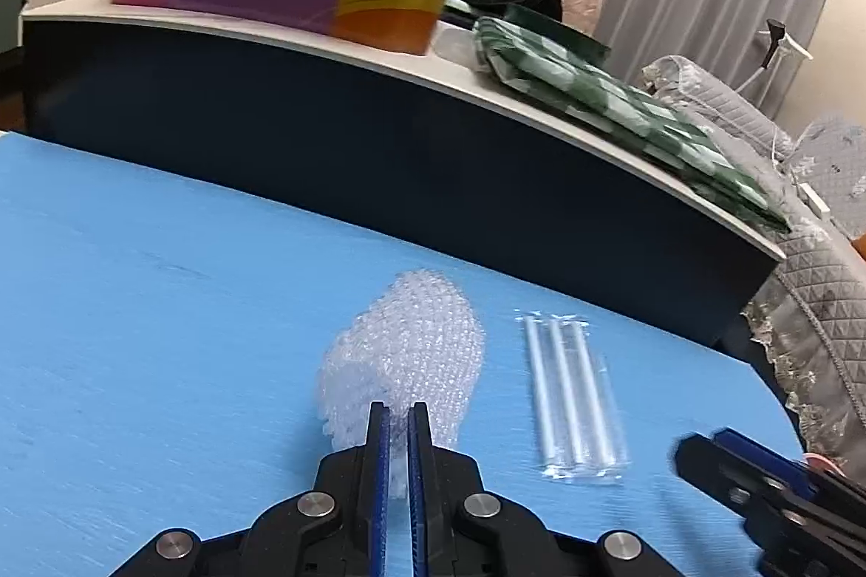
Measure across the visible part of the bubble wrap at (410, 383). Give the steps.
Actual size: about 5.1 cm
Edge pixels: (351, 324), (458, 431)
Size in the image = sqrt((458 - 351)^2 + (431 - 324)^2) = 151 px
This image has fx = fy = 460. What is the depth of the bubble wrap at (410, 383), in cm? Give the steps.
Distance = focal length * actual size / size in the image = 460 * 5.1 / 151 = 15.5 cm
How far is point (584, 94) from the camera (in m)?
0.23
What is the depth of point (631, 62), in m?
1.69
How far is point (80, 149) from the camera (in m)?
0.26
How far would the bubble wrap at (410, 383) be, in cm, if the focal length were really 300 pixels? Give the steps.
Distance = focal length * actual size / size in the image = 300 * 5.1 / 151 = 10.1 cm
